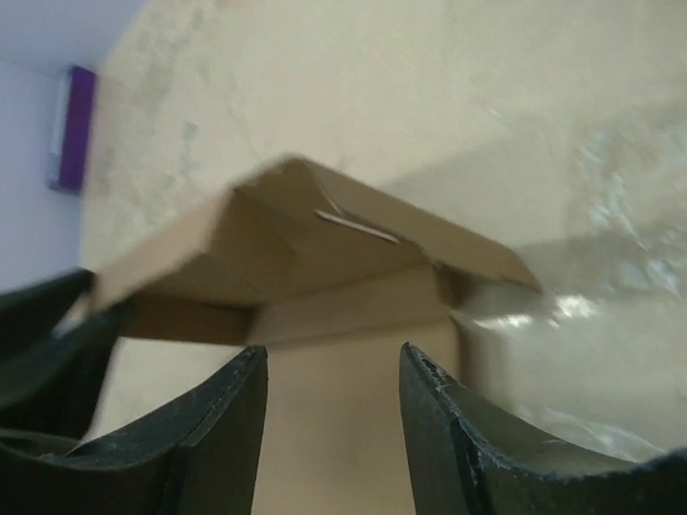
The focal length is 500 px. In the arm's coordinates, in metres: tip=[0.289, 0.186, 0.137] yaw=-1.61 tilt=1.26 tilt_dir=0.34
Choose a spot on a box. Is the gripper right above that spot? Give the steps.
Box: at (308, 264)
Spot straight below the gripper: (527, 372)
Gap right in the image ≈ -0.086 m
Gap up in the image ≈ 0.059 m
Image right, in the arm's axes = (cos(yaw), sin(yaw)) = (cos(-1.61), sin(-1.61)) = (-0.039, -0.999)
Image up, in the arm's axes = (-sin(yaw), cos(yaw)) = (0.999, -0.039)
Move = gap right × image right + gap up × image up = -0.086 × (-0.039, -0.999) + 0.059 × (0.999, -0.039) = (0.062, 0.084) m
Goal = tip + move = (0.289, 0.186) + (0.062, 0.084) = (0.351, 0.270) m
Length of the move = √(0.062² + 0.084²) = 0.104 m
Lined up (within 0.02 m)? 0.104 ≥ 0.02, so no
